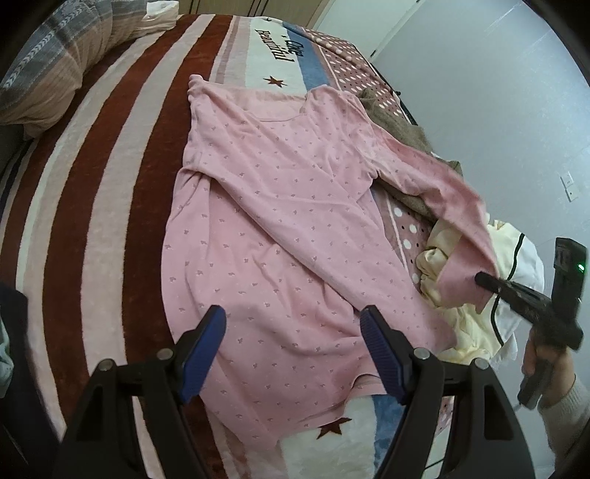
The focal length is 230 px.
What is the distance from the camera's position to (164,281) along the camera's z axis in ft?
0.635

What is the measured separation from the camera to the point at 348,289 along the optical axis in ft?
0.855

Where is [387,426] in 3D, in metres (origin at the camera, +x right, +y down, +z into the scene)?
(0.138, 0.259, 0.233)

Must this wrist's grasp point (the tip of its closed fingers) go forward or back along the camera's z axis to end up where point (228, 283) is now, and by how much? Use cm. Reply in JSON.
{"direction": "forward", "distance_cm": 8.7}

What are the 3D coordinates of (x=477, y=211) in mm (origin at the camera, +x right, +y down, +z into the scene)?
(303, -62, 277)

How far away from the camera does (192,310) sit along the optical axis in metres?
0.198

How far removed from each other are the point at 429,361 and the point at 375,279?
0.733 ft

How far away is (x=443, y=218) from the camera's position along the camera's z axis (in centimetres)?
33.6

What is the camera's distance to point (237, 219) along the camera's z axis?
0.259 meters

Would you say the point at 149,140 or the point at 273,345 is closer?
the point at 273,345

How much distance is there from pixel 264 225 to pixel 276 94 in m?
0.276

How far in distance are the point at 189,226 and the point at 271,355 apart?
0.159m

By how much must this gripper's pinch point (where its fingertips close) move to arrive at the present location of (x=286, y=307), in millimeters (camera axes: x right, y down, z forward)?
(-7, 27, 101)

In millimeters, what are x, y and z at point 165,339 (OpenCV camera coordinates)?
(-127, 90, 186)

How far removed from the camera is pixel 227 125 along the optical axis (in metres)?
0.275

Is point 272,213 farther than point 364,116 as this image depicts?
No

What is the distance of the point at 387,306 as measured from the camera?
264 millimetres

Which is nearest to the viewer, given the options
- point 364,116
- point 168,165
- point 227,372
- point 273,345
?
point 227,372

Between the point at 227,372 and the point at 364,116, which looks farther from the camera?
the point at 364,116

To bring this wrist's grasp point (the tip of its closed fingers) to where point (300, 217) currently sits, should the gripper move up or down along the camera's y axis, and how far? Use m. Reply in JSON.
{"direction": "up", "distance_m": 0.075}

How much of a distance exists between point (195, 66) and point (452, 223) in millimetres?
587

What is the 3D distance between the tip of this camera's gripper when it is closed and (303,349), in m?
0.109

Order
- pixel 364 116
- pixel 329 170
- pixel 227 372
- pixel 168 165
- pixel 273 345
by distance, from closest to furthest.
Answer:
pixel 227 372 < pixel 273 345 < pixel 168 165 < pixel 329 170 < pixel 364 116

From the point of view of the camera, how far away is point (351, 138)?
1.151 ft

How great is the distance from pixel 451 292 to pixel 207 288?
12.58 inches

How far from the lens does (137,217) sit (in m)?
0.216

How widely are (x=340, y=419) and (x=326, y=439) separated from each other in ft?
0.107
